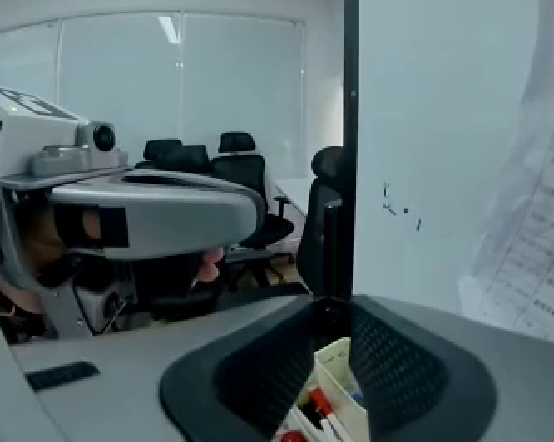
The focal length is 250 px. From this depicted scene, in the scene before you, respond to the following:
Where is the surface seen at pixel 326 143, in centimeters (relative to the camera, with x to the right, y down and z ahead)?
(51.2, -81.1, 251.3)

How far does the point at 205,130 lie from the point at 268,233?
1.12 m

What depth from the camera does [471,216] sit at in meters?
0.13

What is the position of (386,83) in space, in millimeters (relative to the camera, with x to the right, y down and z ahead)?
(87, -111, 171)

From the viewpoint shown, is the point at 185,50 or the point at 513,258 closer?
the point at 513,258

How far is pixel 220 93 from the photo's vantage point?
2173mm

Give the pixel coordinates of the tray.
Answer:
(340, 378)

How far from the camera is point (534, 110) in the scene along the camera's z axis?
0.08 meters

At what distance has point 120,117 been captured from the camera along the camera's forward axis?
2.08 metres

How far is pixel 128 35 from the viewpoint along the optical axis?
1849mm

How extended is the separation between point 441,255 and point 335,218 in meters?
0.12

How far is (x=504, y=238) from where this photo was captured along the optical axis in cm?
11.4

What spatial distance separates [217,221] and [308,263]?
117.3 centimetres

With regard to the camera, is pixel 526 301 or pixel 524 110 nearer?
pixel 524 110

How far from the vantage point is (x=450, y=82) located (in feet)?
0.40

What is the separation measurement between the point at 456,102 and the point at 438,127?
0.02m

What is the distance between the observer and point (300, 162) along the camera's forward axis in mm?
2523

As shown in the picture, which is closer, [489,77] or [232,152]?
[489,77]
